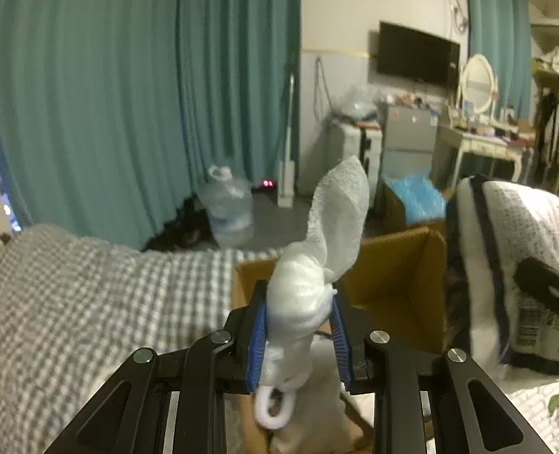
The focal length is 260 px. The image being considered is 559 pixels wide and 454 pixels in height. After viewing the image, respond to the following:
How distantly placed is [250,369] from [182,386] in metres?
0.021

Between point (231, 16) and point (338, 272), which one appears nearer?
point (338, 272)

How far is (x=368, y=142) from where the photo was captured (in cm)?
147.8

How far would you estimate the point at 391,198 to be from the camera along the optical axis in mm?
1461

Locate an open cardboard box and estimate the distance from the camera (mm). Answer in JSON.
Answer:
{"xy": [392, 276], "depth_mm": 283}

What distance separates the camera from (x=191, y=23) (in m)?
1.406

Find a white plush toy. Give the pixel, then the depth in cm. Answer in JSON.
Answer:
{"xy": [300, 298], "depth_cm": 9.4}

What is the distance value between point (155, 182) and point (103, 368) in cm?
146.4

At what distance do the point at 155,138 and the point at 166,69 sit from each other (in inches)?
20.31

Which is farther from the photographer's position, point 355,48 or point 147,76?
point 355,48

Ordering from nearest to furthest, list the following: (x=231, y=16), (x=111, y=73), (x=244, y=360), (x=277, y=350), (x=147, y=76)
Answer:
(x=244, y=360), (x=277, y=350), (x=111, y=73), (x=147, y=76), (x=231, y=16)

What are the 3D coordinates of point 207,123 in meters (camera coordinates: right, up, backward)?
(-0.577, 0.810, -1.871)

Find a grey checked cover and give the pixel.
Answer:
(69, 298)

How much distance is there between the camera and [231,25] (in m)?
1.460

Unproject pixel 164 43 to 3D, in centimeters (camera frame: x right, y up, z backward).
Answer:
(-80.5, 122.4, -129.5)

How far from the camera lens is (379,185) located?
1636mm

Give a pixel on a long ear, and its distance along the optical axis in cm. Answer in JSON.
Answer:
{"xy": [342, 214], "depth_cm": 9.7}

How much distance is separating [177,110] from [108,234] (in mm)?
1114

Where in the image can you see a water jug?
[228, 209]

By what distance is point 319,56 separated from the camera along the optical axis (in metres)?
1.566

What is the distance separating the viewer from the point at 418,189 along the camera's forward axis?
4.274 ft

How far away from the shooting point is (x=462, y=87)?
4.823 ft
